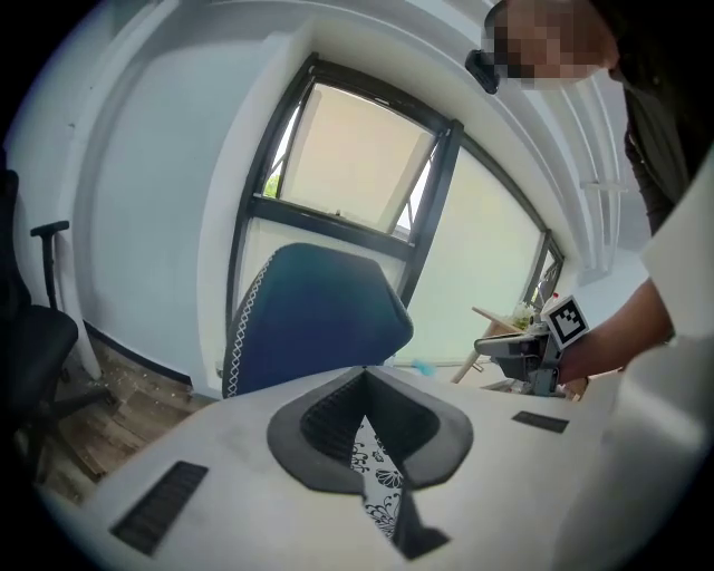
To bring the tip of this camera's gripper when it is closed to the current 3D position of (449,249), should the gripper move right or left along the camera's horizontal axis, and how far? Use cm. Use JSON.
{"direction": "right", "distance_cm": 57.7}

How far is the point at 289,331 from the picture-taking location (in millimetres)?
237

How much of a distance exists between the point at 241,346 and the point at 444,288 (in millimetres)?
1183

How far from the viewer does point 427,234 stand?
2.905 feet

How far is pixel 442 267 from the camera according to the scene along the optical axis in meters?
1.038

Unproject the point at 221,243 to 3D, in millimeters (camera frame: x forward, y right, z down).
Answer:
(556, -553, -165)

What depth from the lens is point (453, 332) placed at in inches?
50.39

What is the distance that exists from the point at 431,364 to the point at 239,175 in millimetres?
1672

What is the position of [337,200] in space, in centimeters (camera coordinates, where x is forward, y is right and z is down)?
(96.6, -13.4, -52.1)

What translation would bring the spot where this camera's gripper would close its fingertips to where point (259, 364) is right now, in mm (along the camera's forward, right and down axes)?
(83, -141, 52)

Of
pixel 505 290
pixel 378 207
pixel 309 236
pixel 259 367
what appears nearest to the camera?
pixel 259 367

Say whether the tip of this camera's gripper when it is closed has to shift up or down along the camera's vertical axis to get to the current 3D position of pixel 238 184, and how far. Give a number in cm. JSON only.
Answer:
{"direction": "up", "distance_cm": 45.4}

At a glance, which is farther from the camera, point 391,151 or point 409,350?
point 409,350

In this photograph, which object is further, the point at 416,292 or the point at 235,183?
the point at 416,292

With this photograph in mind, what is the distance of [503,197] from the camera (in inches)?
39.96

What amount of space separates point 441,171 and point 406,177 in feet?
0.750

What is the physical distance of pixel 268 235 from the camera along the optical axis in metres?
0.754

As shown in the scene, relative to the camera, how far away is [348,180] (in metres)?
0.918

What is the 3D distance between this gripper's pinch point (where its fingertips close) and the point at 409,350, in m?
1.238

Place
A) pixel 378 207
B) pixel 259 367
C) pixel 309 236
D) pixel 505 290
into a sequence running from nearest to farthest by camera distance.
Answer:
pixel 259 367 → pixel 309 236 → pixel 378 207 → pixel 505 290

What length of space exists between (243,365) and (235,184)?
68.5 centimetres

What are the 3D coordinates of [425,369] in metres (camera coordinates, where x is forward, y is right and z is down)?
(1.146, 0.500, 0.643)

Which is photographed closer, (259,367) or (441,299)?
(259,367)

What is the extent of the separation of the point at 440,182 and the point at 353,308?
0.914 m

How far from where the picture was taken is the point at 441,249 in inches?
39.13

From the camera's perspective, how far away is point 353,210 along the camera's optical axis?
3.316 ft

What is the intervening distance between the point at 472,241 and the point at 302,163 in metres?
1.224
